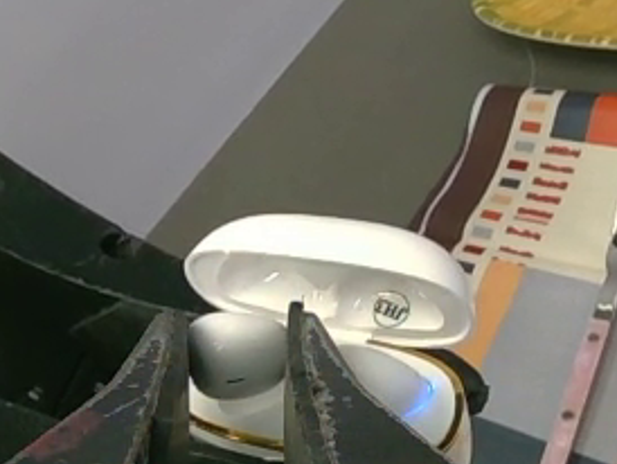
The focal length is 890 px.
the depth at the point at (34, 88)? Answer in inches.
26.5 inches
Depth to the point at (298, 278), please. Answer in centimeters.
15.8 centimeters
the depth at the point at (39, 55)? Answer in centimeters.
66.8 centimeters
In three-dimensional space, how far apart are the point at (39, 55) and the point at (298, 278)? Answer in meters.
0.569 meters
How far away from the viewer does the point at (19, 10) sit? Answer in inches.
25.5 inches
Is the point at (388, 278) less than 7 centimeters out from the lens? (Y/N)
N
